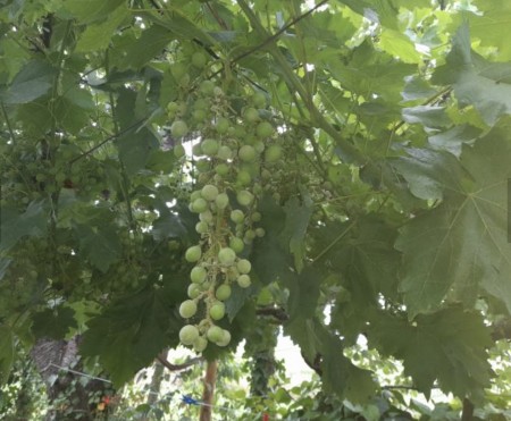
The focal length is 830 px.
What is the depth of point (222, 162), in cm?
62.7
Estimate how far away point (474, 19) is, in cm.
80.4
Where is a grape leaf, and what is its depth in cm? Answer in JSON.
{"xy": [438, 348], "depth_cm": 90.5}
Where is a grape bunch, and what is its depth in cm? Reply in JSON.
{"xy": [222, 198], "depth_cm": 60.2}
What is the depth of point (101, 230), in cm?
90.9
